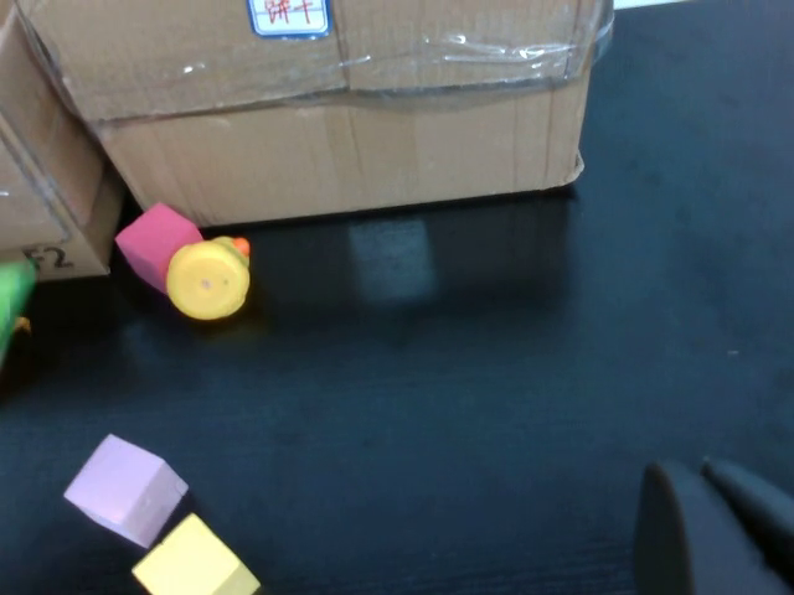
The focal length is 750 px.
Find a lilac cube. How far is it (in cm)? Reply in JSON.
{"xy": [125, 489], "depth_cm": 35.6}
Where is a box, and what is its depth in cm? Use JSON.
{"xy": [58, 201], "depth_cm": 42.5}
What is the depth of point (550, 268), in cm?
44.9
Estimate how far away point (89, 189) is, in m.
0.457
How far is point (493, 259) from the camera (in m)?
0.458
